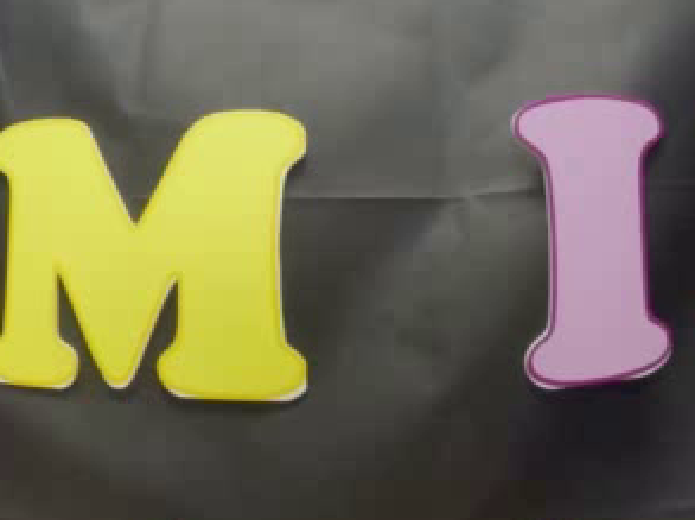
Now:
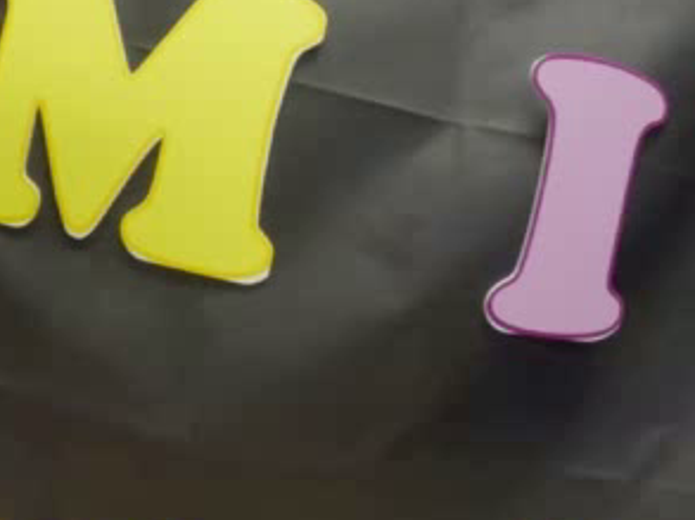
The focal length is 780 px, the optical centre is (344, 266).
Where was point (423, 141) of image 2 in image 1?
[426, 223]
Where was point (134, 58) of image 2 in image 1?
[134, 209]
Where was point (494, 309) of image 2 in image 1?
[537, 369]
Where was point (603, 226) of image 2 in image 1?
[628, 257]
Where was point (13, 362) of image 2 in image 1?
[92, 511]
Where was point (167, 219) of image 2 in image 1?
[199, 354]
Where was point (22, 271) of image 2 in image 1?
[76, 428]
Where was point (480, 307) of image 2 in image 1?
[523, 369]
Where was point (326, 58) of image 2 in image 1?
[314, 167]
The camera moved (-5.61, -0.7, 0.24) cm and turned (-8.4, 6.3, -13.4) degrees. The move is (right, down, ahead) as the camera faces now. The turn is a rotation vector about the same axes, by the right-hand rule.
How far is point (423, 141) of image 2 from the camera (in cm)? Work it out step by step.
Match in image 1: (426, 223)
Lens distortion: too large to triangulate
Estimated depth ≈ 75.1 cm
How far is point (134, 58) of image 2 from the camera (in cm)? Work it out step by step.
Match in image 1: (134, 209)
Lens distortion: too large to triangulate
Estimated depth ≈ 72.7 cm
